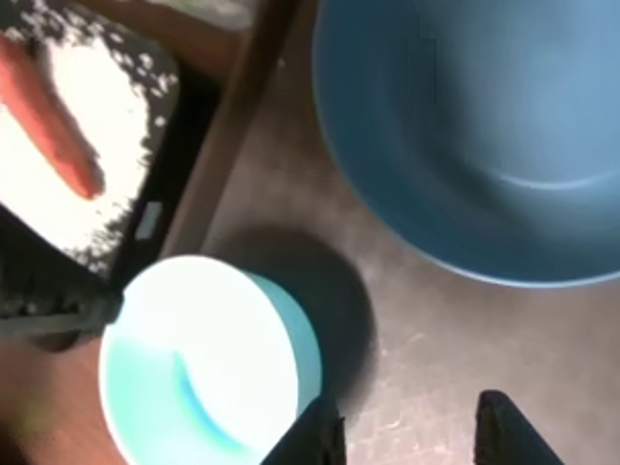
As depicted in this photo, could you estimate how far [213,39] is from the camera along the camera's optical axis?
390 mm

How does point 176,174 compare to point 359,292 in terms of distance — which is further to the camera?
point 176,174

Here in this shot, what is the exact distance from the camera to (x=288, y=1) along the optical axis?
1.196 feet

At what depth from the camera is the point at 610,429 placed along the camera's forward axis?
0.277 m

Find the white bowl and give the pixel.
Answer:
(207, 384)

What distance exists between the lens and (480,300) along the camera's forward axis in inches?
12.12

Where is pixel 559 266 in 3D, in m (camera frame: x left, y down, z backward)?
(-0.099, 0.013, -0.253)

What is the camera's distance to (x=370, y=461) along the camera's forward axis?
0.336 m

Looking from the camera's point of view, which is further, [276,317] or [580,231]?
[276,317]

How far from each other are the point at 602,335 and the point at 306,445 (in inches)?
9.28

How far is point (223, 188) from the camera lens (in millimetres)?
383

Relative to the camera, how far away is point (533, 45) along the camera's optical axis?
0.965 feet

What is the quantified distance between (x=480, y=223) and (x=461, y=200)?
15mm

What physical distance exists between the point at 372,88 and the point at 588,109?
0.100 meters

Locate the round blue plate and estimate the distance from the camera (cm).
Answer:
(565, 47), 28.7 cm

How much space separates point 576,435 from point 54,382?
0.328 m

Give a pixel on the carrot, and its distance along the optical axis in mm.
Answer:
[33,109], 430 mm

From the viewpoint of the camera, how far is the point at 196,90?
0.376m

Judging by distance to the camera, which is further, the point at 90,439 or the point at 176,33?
the point at 90,439

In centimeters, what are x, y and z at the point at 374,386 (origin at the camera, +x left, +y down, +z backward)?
(-3.3, 7.7, -33.5)
